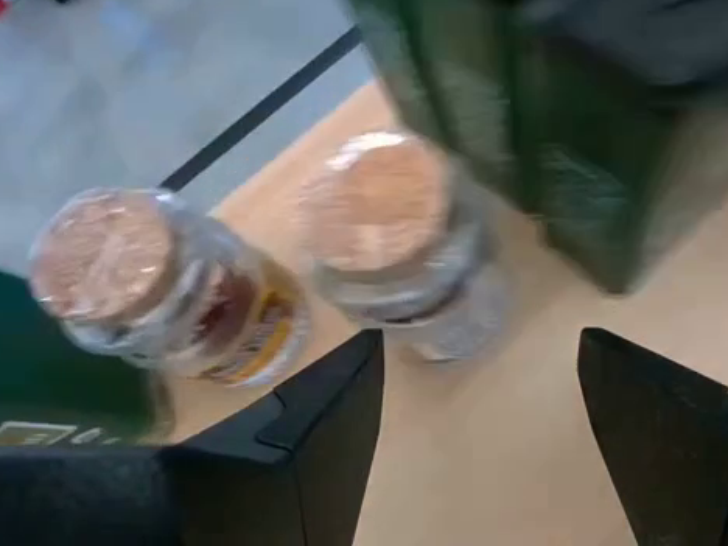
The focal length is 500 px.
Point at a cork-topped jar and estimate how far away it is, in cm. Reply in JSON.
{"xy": [165, 296], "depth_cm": 10.8}
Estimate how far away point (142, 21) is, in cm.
176.1
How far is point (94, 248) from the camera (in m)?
0.105
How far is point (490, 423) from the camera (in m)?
0.130
